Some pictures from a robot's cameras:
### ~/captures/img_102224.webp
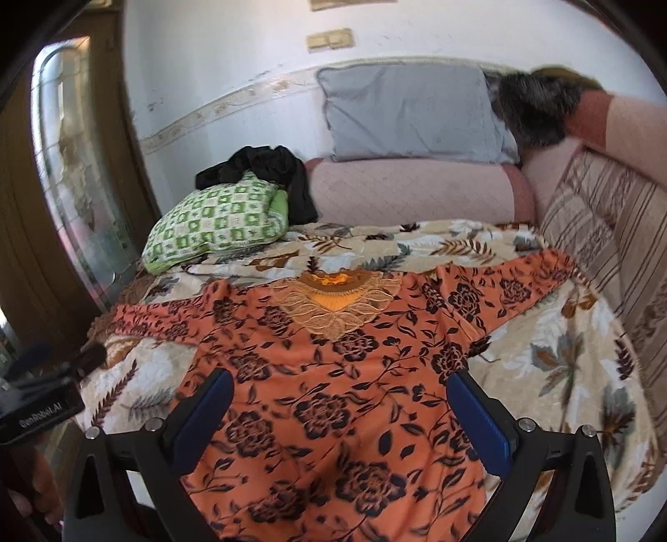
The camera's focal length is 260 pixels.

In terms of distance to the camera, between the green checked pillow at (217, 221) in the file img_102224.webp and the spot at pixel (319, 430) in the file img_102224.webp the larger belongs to the green checked pillow at (217, 221) in the file img_102224.webp.
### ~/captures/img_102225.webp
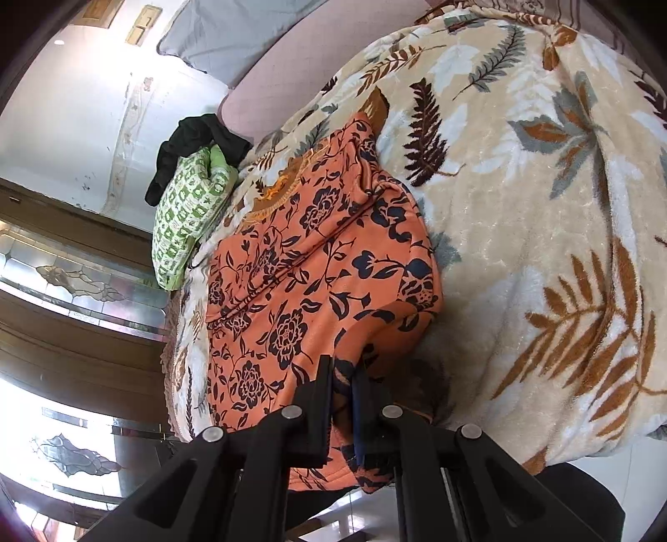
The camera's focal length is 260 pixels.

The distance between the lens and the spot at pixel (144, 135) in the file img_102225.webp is 27.9 inches.
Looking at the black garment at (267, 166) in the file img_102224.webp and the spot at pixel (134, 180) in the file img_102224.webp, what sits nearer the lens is the black garment at (267, 166) in the file img_102224.webp.
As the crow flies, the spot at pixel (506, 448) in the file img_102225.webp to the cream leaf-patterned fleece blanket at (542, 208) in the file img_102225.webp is 7.2 inches.
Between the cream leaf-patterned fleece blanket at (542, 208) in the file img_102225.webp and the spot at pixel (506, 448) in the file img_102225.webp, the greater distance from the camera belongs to the cream leaf-patterned fleece blanket at (542, 208) in the file img_102225.webp.
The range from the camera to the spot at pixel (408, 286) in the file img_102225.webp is 7.7 inches.
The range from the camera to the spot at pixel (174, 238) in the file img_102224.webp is 25.8 inches.
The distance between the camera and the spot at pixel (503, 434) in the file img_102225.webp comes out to 5.2 inches.
